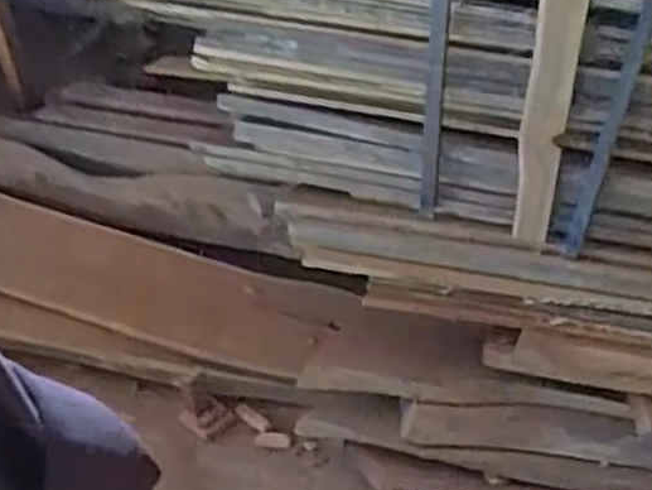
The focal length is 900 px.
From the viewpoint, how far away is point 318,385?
168.7 cm

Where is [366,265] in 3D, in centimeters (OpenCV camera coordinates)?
(7.4, 3.8, 163.1)

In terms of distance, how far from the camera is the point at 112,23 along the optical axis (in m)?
2.61

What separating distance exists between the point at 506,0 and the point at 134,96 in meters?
1.08

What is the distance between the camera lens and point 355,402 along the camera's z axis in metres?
1.64

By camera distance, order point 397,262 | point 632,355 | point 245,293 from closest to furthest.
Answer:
1. point 632,355
2. point 397,262
3. point 245,293

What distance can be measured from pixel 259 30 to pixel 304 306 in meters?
0.54

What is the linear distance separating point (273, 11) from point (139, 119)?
2.095ft

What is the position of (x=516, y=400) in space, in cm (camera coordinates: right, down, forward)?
(33.5, 27.6, 155.8)

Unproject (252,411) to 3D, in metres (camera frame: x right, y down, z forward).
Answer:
(-0.141, 0.326, 1.798)

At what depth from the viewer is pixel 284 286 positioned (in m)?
1.93

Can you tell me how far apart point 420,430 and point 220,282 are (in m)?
0.61

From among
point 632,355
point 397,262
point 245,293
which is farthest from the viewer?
point 245,293

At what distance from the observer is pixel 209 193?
2.04m

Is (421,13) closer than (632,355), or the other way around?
(632,355)

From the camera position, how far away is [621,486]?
145.1cm

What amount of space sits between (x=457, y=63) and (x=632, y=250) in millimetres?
462

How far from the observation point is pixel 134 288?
6.716ft

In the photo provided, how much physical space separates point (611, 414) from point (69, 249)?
124.9 cm

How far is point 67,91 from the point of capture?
247.2 cm

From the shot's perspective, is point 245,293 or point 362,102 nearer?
point 362,102

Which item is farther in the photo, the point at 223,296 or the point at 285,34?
the point at 223,296

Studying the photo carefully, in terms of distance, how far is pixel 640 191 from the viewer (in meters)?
1.50
